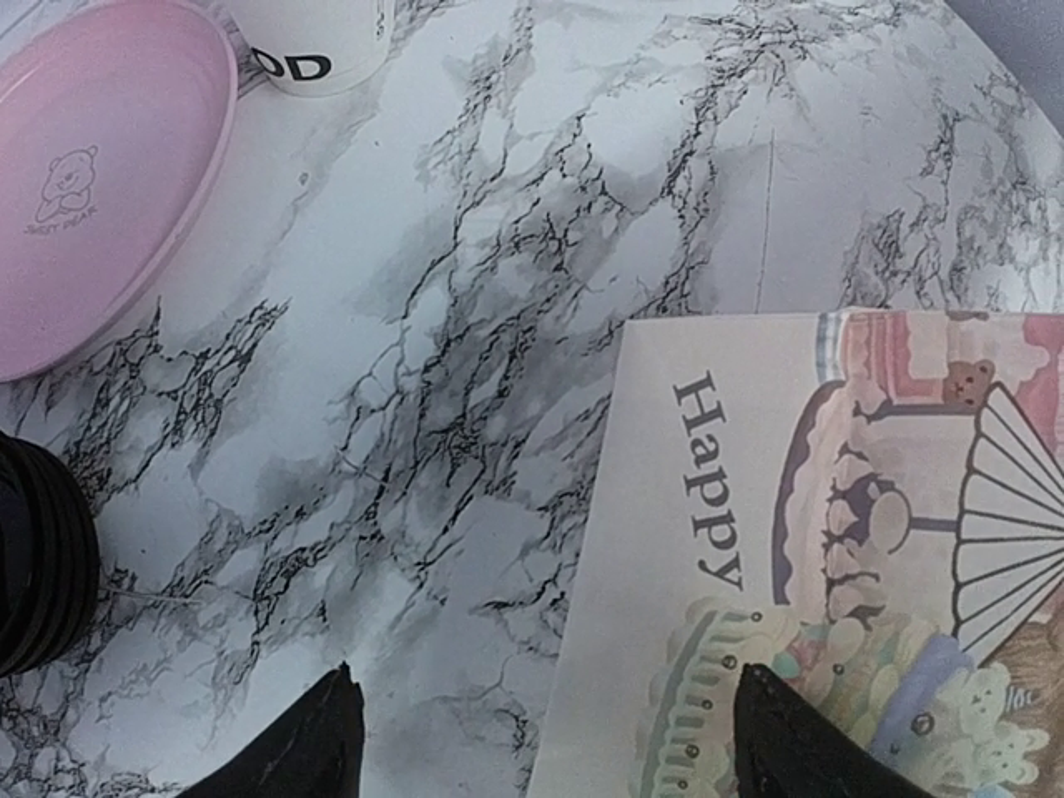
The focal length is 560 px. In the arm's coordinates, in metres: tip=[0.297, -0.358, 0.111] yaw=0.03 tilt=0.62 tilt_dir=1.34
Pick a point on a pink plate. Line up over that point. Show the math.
Pink plate: at (120, 98)
Going straight down, the gripper lands at: (498, 606)
Error right in the image ≈ -0.187 m
Error up in the image ≈ 0.219 m
Image right, in the arm's axes = (cos(yaw), sin(yaw)) = (cos(0.03), sin(0.03)) = (1.000, 0.030)
Image up, in the arm's axes = (-sin(yaw), cos(yaw)) = (-0.030, 1.000)
Move = error right * image right + error up * image up = -0.187 * (1.000, 0.030) + 0.219 * (-0.030, 1.000) = (-0.194, 0.213) m
Goal = tip + move = (0.297, -0.358) + (-0.194, 0.213) = (0.103, -0.145) m
Length of the move = sqrt((-0.194)^2 + 0.213^2) = 0.288 m
Already lined up (within 0.02 m)? 0.288 >= 0.02, so no
